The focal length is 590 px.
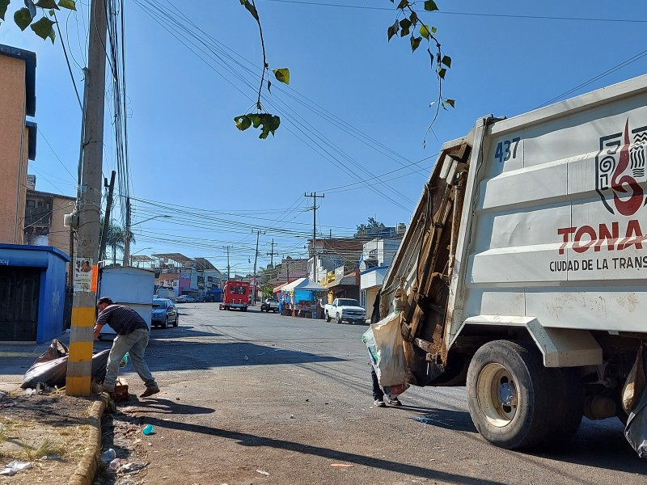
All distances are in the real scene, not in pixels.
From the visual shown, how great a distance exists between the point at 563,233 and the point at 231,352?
12.9 meters

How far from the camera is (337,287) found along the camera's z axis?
5522cm

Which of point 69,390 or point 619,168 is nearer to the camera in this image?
point 619,168

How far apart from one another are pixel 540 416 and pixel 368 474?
1.64 meters

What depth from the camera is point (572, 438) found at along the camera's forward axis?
6215 mm

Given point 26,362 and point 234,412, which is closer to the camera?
point 234,412

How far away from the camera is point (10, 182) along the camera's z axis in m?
27.4

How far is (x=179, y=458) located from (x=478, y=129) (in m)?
4.47

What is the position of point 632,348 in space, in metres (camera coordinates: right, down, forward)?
(2.58, 0.89, 4.94)

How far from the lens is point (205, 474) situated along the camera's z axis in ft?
16.2

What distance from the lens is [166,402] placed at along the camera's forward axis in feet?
27.9

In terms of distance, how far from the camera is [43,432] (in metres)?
5.86

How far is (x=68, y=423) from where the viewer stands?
20.8 feet

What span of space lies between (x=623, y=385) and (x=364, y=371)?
7706mm

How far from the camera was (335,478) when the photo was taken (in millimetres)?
4859

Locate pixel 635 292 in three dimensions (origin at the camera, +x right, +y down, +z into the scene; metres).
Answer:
(2.38, 0.38, 4.51)

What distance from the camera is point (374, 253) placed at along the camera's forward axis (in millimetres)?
53969

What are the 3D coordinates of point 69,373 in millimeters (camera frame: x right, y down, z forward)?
(-3453, 1790, 8055)

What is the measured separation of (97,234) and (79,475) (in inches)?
192

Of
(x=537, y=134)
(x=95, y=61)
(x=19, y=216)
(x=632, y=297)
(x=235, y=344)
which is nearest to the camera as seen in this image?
(x=632, y=297)

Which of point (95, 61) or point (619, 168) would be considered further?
point (95, 61)

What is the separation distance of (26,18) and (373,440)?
492cm

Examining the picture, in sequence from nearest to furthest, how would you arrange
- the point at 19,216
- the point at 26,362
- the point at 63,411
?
the point at 63,411, the point at 26,362, the point at 19,216
